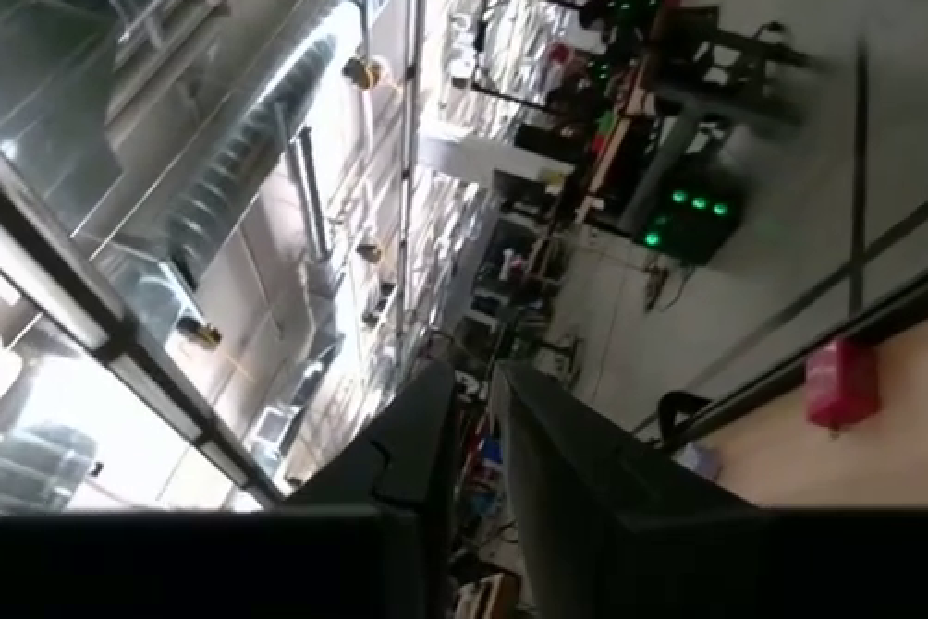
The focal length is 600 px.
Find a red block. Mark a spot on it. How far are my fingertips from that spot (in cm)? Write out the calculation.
Where the fingertips would meet: at (484, 385), depth ≈ 10.9 cm
Red block: at (843, 381), depth ≈ 44.2 cm
Ahead = object depth - fingertip depth = 44.2 - 10.9 = 33.3 cm
Right of the fingertips ≈ 30.0 cm
Down from the fingertips ≈ 5.5 cm
Total distance = √(ahead² + right² + down²) = √(33.3² + 30.0² + 5.5²) = 45.2 cm
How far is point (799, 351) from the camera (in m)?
0.545
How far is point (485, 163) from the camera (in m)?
4.606
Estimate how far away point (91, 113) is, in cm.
221.8
